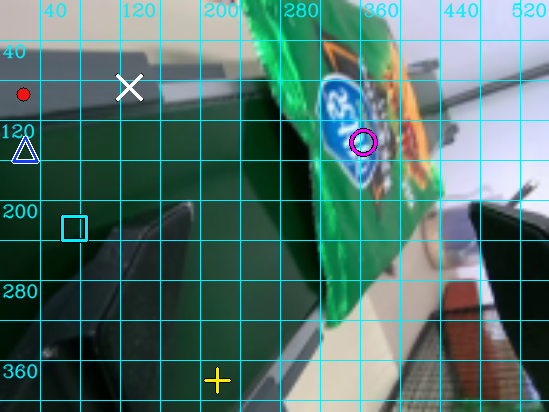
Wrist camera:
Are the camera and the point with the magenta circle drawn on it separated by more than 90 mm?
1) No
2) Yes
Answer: 2)
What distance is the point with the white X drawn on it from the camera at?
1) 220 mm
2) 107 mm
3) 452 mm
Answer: 2)
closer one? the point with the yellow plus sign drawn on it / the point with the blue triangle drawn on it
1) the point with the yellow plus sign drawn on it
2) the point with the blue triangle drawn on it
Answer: 2)
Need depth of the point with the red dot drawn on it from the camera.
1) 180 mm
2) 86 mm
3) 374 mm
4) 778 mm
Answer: 2)
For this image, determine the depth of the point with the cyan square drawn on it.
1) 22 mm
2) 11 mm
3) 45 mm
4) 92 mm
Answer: 4)
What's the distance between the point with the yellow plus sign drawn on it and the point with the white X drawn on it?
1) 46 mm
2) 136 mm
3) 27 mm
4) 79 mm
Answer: 4)
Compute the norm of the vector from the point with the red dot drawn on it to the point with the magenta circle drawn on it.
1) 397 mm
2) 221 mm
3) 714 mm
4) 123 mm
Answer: 4)
